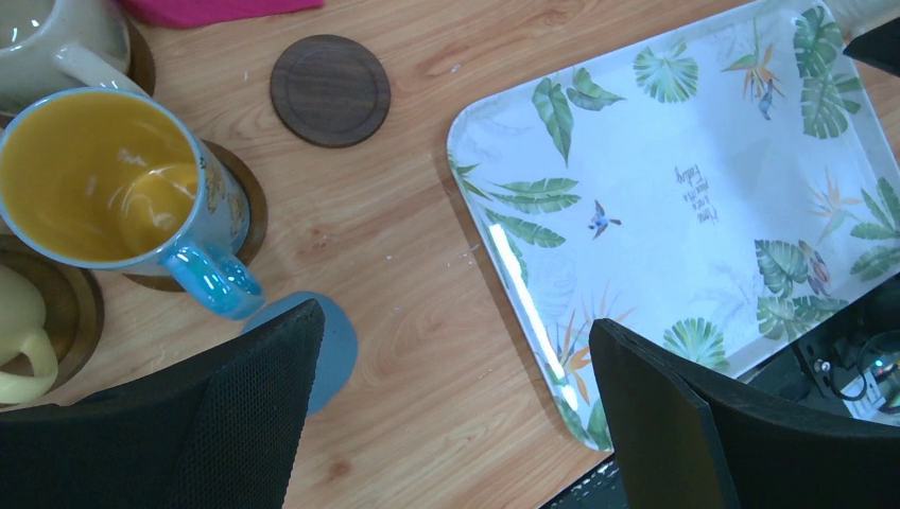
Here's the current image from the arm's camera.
<question>Horizontally in the frame, is the grey-blue coaster at (339, 352) to the right or left of the hand?</question>
<answer>left</answer>
<question>Which way, right or left, must a person slide the yellow mug at (23, 310) in this image to put it in line with the gripper?</question>
<answer>right</answer>
